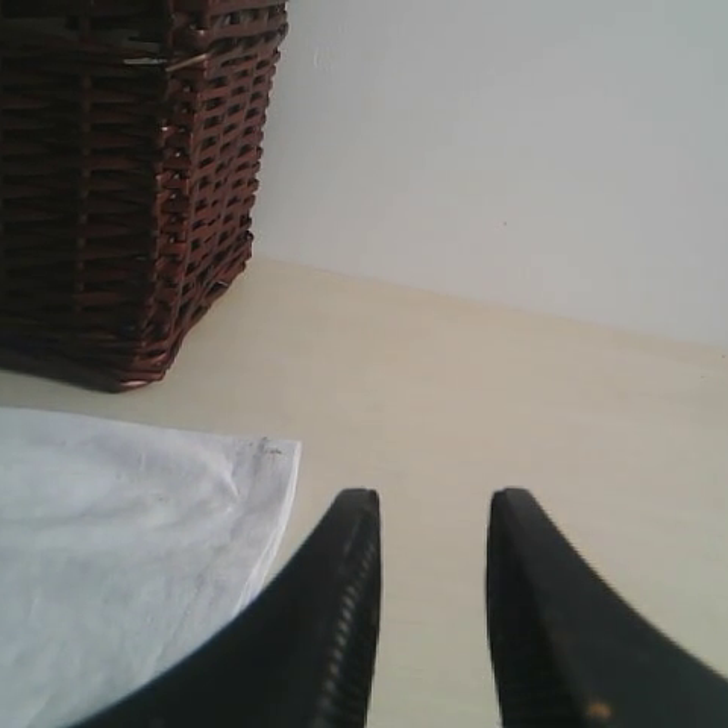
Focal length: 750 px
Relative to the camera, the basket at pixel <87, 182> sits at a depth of 40.1 cm.
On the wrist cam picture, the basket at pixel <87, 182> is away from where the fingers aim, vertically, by 0.8 cm up.
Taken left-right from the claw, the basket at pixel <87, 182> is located 17.9 cm left.
